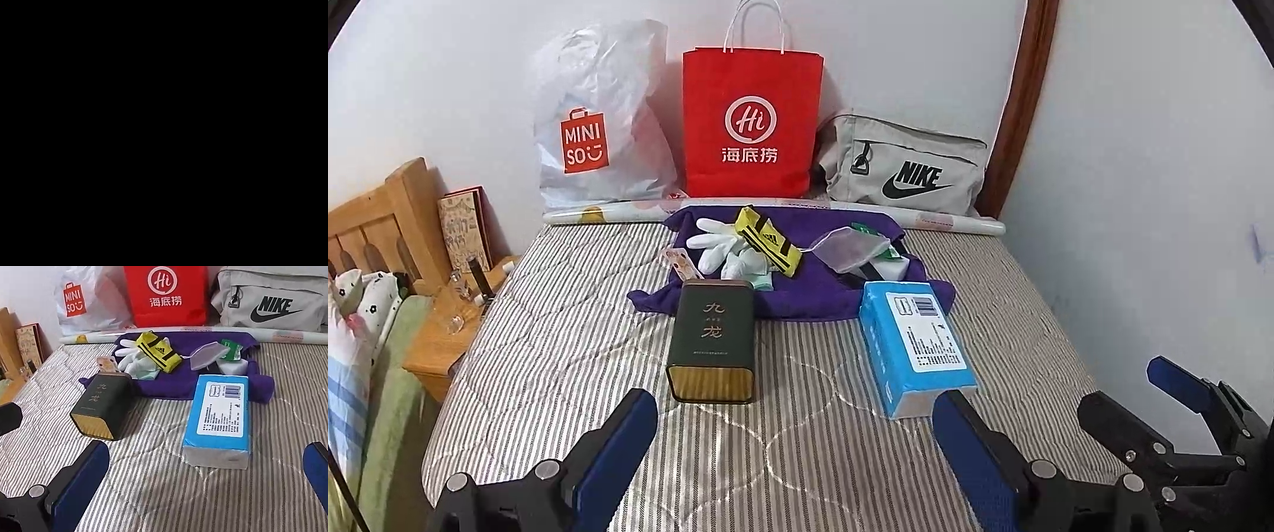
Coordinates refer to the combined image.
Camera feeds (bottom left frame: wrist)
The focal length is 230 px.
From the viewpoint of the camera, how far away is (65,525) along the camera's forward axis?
0.074 meters

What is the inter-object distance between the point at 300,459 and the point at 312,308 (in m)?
0.426

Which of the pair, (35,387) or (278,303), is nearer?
(278,303)

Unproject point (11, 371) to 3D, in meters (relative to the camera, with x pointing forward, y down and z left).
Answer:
(1.037, -0.120, 0.827)

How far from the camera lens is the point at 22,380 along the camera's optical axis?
975mm

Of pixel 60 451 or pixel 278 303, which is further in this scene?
pixel 278 303

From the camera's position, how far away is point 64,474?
8.8 cm

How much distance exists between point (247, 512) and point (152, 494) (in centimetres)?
13.8

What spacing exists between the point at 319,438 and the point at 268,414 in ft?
0.345

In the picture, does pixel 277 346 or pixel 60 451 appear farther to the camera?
pixel 277 346

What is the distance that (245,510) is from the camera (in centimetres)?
27.9

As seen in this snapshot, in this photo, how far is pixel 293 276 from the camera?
1.596 feet

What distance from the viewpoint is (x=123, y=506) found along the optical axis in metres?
0.316

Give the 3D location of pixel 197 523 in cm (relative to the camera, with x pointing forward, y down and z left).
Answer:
(28.1, 17.1, -3.8)

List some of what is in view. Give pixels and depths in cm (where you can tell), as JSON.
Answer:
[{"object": "green packet", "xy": [232, 348]}, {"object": "grey Nike bag", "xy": [277, 301], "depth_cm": 51.3}, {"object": "Miniso plastic bag", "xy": [85, 289], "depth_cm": 59.8}, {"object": "purple cloth", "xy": [179, 385], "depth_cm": 44.1}, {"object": "dark green tin", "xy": [99, 408], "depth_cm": 38.4}, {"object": "blue tissue pack", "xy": [220, 421], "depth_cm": 32.4}]

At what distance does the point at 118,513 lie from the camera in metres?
0.310

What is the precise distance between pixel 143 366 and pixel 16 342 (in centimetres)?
88.6

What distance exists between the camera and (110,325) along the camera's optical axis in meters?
0.680
